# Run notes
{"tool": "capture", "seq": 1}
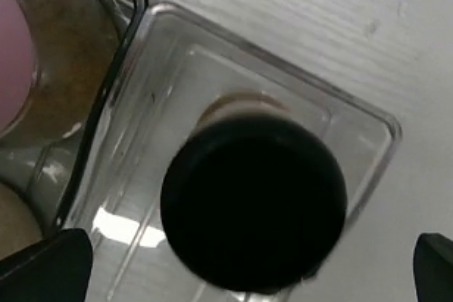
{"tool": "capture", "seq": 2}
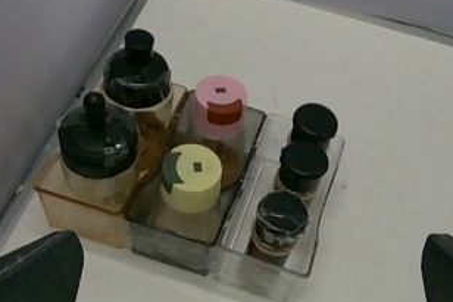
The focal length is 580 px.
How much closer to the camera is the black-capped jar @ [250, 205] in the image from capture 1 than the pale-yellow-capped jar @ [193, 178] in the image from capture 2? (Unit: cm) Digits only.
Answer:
33
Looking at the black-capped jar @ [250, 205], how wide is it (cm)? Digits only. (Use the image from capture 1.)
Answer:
4
